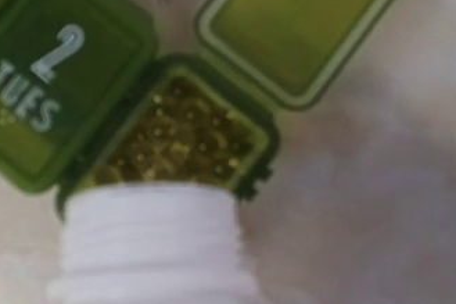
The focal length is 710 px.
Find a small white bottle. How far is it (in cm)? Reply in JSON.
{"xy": [155, 290], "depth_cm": 8.4}
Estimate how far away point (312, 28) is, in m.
0.136
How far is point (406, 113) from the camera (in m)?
0.151
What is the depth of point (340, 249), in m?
0.148
